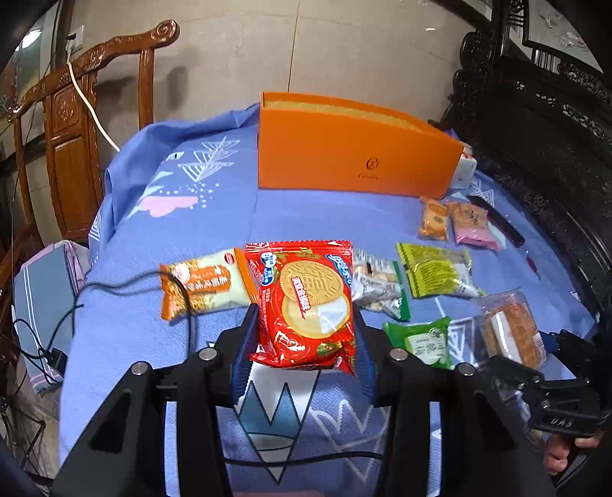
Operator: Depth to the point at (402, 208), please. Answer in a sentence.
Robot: From where the picture was taken, the point at (402, 208) is about 33.4 cm away.
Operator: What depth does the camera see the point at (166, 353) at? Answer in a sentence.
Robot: Relative to the camera, the point at (166, 353) sits at a depth of 14.7 cm.
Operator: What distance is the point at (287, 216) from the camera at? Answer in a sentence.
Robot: From the viewpoint of this photo, the point at (287, 216) is 28.3 cm away.
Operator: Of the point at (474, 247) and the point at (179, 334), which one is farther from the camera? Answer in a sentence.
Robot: Between the point at (179, 334) and the point at (474, 247), the one lying at greater depth is the point at (474, 247).
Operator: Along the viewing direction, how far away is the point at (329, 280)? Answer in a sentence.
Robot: As far as I can tell, the point at (329, 280) is 11.6 cm from the camera.
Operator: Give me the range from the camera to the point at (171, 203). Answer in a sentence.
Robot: Measured from the camera, the point at (171, 203) is 28.0 cm away.
